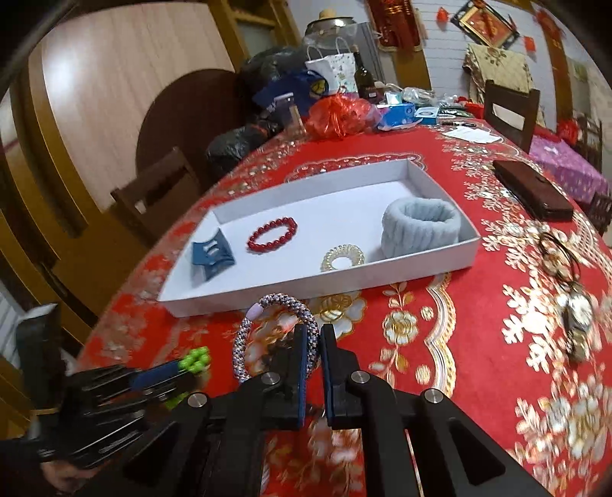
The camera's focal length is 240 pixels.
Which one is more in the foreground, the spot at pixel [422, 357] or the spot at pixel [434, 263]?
The spot at pixel [422, 357]

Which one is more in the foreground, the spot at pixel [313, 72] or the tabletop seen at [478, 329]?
The tabletop seen at [478, 329]

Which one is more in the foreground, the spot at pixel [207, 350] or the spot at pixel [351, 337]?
The spot at pixel [351, 337]

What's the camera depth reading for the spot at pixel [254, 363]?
18.5 cm

